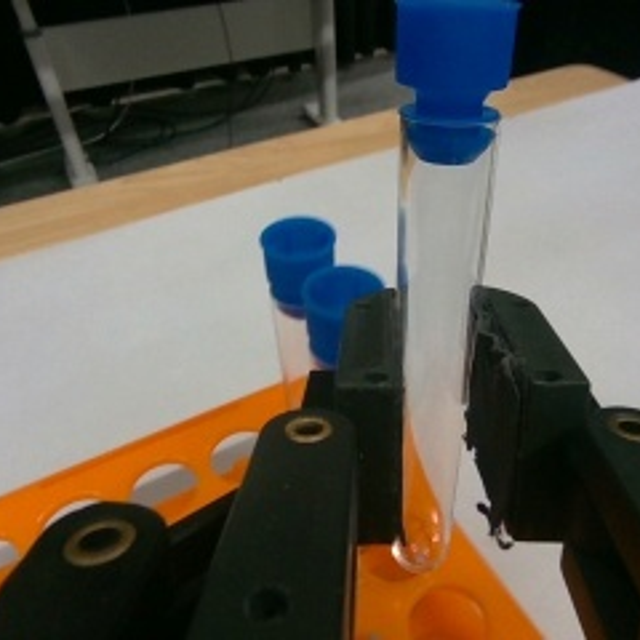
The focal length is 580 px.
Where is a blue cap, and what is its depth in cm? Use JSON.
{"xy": [337, 286], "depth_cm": 11.6}
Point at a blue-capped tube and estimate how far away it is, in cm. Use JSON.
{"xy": [454, 33], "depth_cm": 6.3}
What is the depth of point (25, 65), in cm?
178.2
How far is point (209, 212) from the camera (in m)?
0.34
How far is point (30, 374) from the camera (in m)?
0.25
